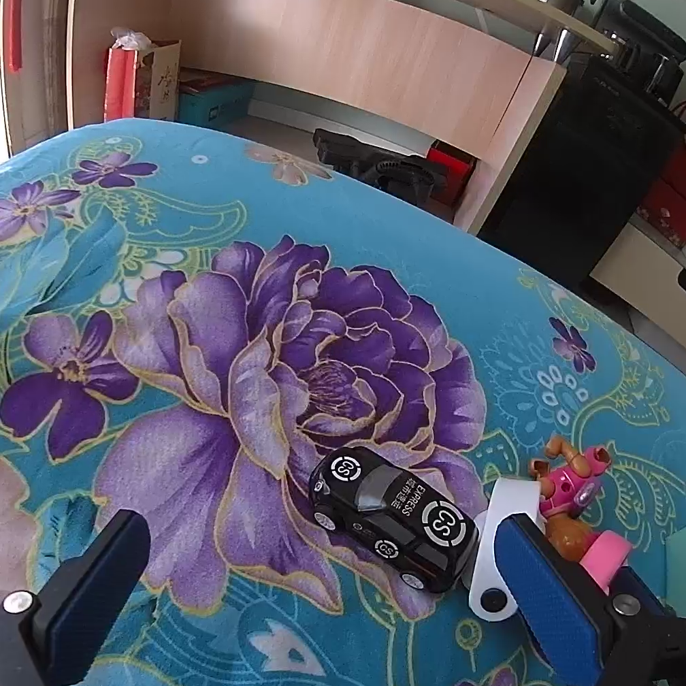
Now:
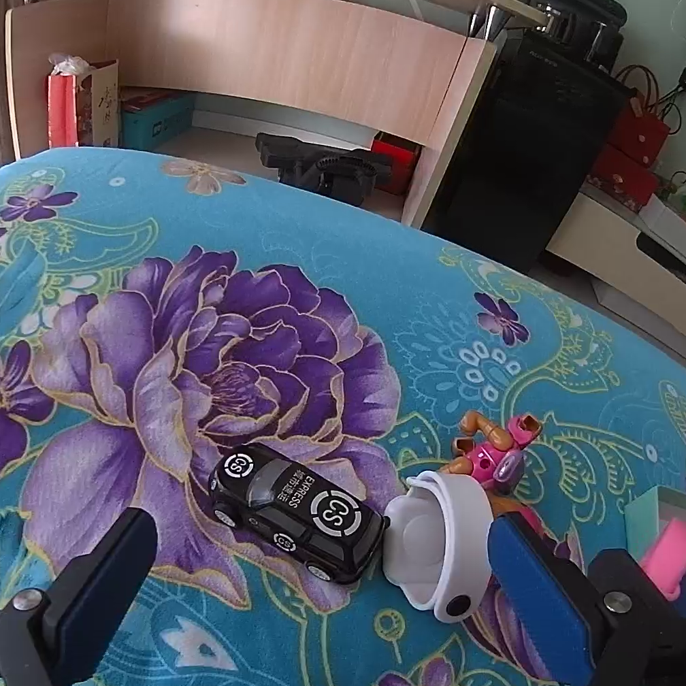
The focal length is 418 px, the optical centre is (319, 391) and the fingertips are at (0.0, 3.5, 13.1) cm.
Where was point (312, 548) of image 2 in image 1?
[415, 556]
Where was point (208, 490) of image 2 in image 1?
[308, 490]
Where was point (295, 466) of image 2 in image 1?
[406, 474]
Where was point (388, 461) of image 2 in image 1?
[474, 475]
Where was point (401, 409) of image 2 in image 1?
[486, 424]
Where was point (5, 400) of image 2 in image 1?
[82, 373]
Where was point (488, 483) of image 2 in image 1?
[565, 506]
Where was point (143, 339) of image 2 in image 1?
[237, 325]
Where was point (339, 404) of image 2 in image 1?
[431, 414]
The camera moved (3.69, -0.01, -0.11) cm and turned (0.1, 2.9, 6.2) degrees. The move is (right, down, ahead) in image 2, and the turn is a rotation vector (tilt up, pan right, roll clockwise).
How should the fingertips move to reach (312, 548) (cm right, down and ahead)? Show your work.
Match in image 1: (415, 556)
Lens distortion: too large to triangulate
Depth by eye: about 14.5 cm
Right of the camera: about -0.3 cm
Down from the camera: about 5.7 cm
Offset = (right, down, depth) - fingertips = (-0.3, 5.7, 14.5) - (0.0, 3.5, 13.1) = (-0.3, 2.2, 1.4) cm
Between the fingers? no
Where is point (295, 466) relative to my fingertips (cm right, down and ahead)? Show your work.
Match in image 1: (406, 474)
Lens distortion: small
With the camera's turn undone = (406, 474) rotated by (-0.1, -2.9, -6.2) degrees = (393, 465)
Disparity in x = 393 - 295 = 98 px
Pixels from centre = 393 - 319 = 74 px
Depth = (focal length * move right - pixels from centre * move ahead) / disparity = (418 * 3.69 - 74 * (-0.11)) / 98 = (1542.42 - (-8.14)) / 98 = 1550.56 / 98 = 15.8 cm
Right of the camera = (x - centre x) * depth / focal length = (295 - 319) * 15.8 / 418 = -0.9 cm
Down from the camera = (y - centre y) * depth / focal length = (466 - 391) * 15.8 / 418 = 2.8 cm
Offset = (right, down, depth) - fingertips = (-0.9, 2.8, 15.8) - (0.0, 3.5, 13.1) = (-0.9, -0.7, 2.7) cm
Between the fingers? no
